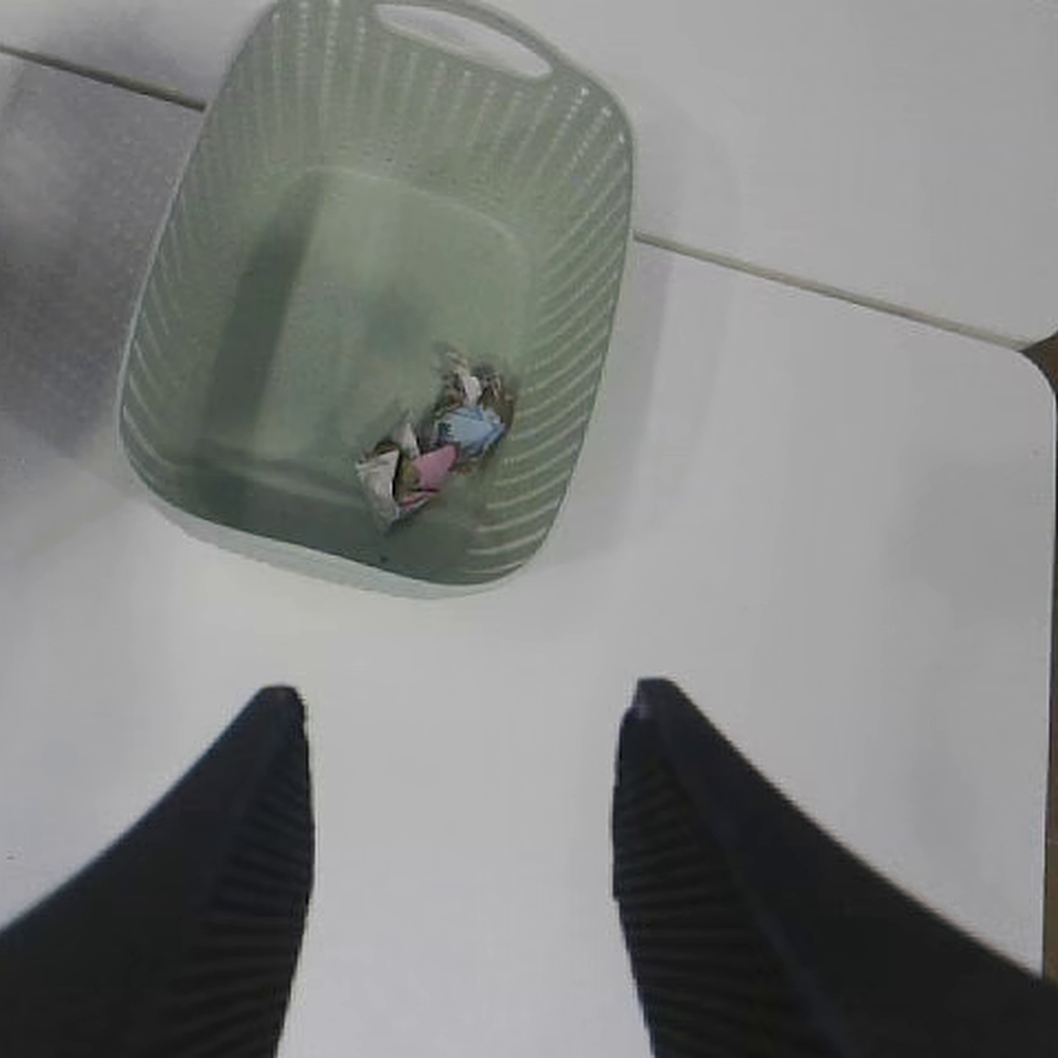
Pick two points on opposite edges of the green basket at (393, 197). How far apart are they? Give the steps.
Actual size ≈ 15.9 cm
Opposite edges: (167, 223), (607, 349)
Apparent size = sqrt((607 - 167)^2 + (349 - 223)^2) = 458 px
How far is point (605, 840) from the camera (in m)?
0.427
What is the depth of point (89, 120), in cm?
46.0
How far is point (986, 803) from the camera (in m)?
0.463
